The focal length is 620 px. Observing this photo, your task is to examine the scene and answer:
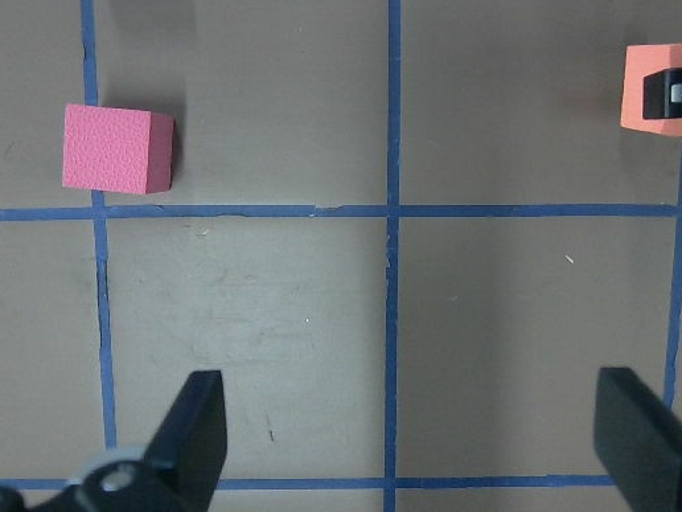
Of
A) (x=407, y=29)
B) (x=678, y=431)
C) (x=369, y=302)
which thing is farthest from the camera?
(x=369, y=302)

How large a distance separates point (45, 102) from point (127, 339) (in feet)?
0.67

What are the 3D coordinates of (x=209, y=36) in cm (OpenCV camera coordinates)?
(-10.4, -17.3, 48.5)

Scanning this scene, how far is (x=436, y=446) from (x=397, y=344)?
0.10m

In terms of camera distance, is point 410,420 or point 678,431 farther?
point 410,420

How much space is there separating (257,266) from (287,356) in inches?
3.20

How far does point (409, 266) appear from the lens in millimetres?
514

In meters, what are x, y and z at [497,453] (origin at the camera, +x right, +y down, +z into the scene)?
(0.137, 0.172, 0.543)

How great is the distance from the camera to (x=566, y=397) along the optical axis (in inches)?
20.96

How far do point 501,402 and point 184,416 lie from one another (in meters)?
0.45

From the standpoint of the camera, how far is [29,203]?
20.11 inches

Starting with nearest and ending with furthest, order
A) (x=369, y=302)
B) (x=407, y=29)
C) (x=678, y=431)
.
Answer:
1. (x=678, y=431)
2. (x=407, y=29)
3. (x=369, y=302)

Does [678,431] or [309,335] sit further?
[309,335]

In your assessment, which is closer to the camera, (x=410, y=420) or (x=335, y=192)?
(x=335, y=192)

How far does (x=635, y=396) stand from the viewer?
0.12 m

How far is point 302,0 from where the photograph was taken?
479mm

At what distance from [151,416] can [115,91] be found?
0.27 metres

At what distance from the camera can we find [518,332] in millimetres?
523

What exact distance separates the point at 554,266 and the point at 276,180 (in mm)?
241

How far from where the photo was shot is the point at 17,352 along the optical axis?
53.3cm

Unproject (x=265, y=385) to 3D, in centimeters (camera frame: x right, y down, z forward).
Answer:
(-6.5, 11.0, 53.5)

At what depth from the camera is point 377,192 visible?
50.4 cm

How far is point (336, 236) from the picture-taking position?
0.51 m
